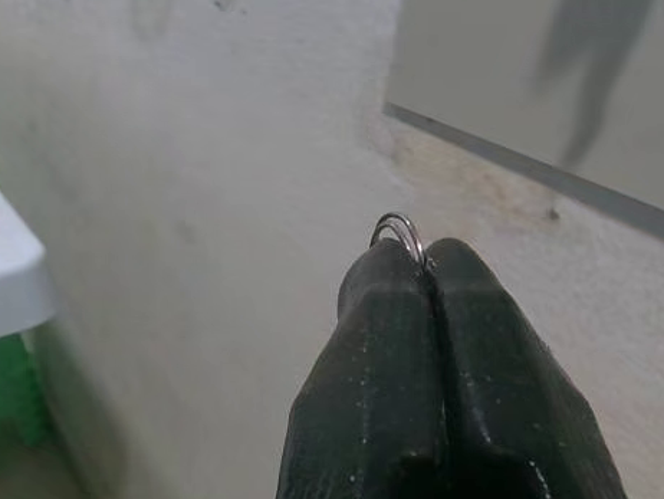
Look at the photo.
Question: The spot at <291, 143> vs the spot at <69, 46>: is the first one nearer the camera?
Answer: Yep

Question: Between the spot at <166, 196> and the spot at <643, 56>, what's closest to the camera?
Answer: The spot at <643, 56>

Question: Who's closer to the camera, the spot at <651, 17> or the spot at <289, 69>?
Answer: The spot at <651, 17>

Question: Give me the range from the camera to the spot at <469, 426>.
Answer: 6.0 cm

